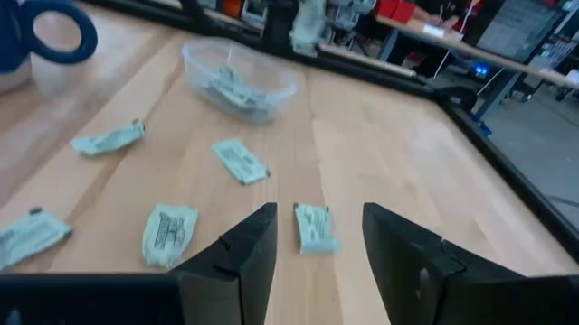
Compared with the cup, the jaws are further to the right in the image.
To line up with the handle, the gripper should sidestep left.
